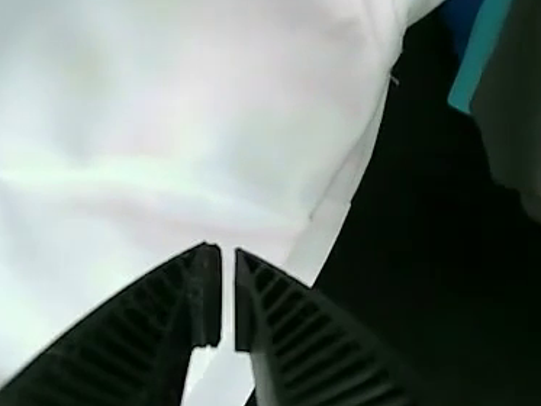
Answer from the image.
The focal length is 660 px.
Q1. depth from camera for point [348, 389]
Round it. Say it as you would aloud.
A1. nine centimetres

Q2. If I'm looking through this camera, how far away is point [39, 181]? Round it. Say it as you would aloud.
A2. twenty centimetres

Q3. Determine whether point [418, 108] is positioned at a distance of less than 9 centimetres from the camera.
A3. no

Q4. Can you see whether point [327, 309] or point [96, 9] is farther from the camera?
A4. point [96, 9]

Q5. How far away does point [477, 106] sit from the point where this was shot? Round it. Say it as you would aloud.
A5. sixteen centimetres

